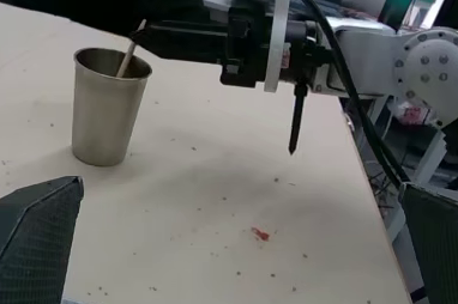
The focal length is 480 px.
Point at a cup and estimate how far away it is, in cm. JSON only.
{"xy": [107, 99], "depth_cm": 36.0}
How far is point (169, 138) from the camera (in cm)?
44.6
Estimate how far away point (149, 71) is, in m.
0.381
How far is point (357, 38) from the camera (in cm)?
34.9
